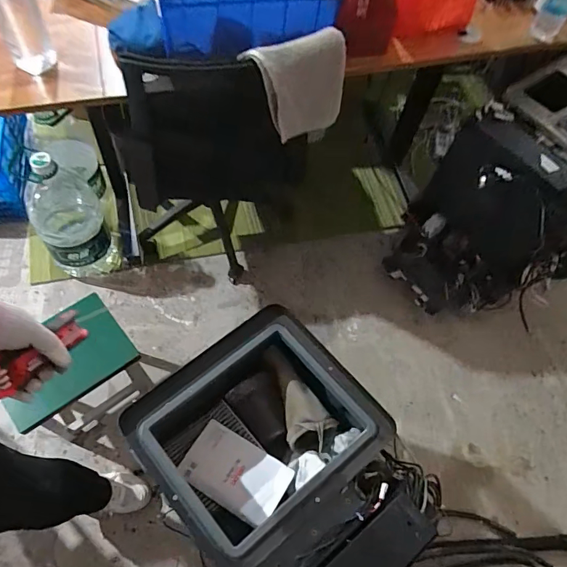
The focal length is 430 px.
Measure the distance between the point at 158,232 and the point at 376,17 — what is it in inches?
36.58

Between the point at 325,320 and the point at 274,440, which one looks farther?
the point at 325,320

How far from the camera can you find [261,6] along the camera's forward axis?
97.5cm

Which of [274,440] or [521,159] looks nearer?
[274,440]

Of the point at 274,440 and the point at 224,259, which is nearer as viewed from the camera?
the point at 274,440

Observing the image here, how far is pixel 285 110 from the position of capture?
88.9 cm

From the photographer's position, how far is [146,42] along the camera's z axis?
1032 millimetres

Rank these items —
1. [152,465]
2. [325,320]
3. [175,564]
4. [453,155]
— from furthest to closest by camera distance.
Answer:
1. [325,320]
2. [453,155]
3. [175,564]
4. [152,465]

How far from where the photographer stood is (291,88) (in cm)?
85.5

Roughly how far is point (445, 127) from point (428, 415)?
1173mm

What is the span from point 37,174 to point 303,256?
0.92 meters

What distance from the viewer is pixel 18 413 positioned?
96.2 centimetres

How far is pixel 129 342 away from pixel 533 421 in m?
1.28

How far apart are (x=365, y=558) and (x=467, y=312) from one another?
3.292ft

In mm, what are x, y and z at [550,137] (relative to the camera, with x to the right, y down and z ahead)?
(629, -337, 1170)

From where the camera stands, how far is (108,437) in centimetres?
122.6

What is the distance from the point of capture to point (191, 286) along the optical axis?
5.071ft

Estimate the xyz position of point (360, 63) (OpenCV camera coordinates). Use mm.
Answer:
(167, -505, 1109)

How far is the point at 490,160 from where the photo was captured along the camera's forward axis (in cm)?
129.9

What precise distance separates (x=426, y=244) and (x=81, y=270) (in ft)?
3.96

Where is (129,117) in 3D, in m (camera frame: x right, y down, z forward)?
(-0.386, -0.399, 1.075)

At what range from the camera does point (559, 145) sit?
116.7cm

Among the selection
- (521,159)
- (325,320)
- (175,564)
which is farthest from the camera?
(325,320)
